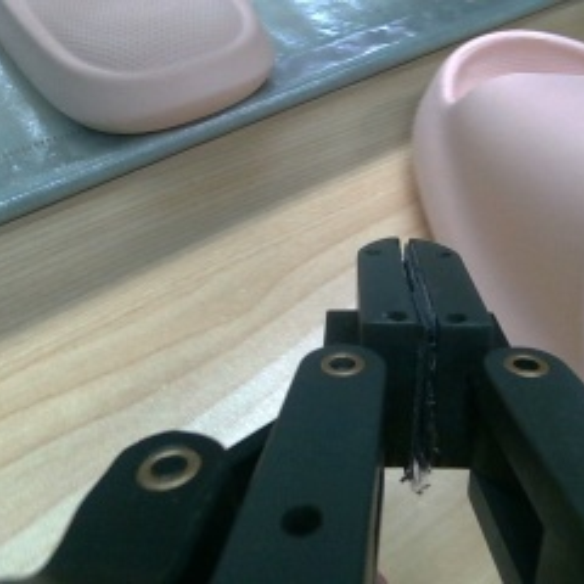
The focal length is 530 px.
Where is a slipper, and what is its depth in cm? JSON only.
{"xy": [139, 66], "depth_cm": 17.9}
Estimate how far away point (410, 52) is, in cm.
25.0
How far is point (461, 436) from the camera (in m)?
0.084
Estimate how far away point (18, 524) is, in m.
0.134
